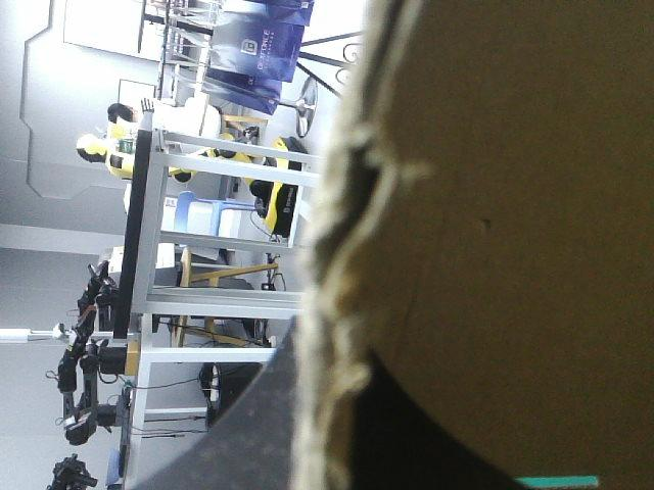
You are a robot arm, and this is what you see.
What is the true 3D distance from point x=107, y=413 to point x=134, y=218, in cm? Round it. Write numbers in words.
eighty-seven centimetres
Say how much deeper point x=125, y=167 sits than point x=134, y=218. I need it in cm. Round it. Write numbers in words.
one hundred forty-one centimetres
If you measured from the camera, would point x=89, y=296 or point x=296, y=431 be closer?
point x=296, y=431
